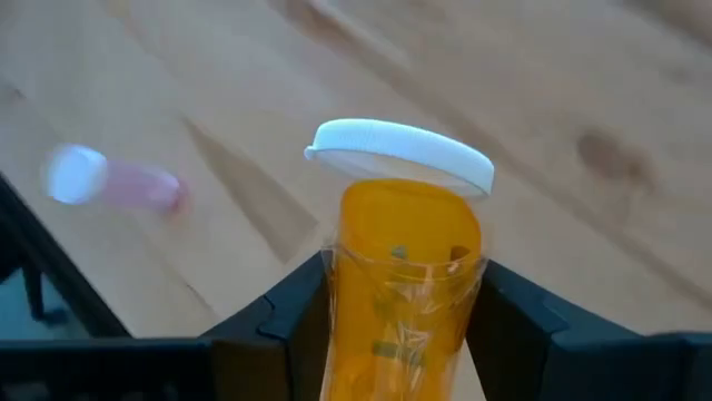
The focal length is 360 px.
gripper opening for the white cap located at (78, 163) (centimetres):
2.7
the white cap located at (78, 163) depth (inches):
6.6
